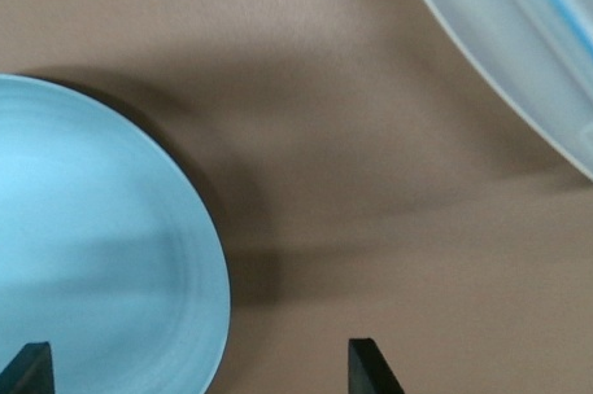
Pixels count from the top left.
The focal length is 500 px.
(1) Calculate the end-effector-frame translation, excluding approach, that aligns the gripper with the blue plate seen at 0,214. Answer in centimeters.
Solution: 10.3 left, 2.6 up
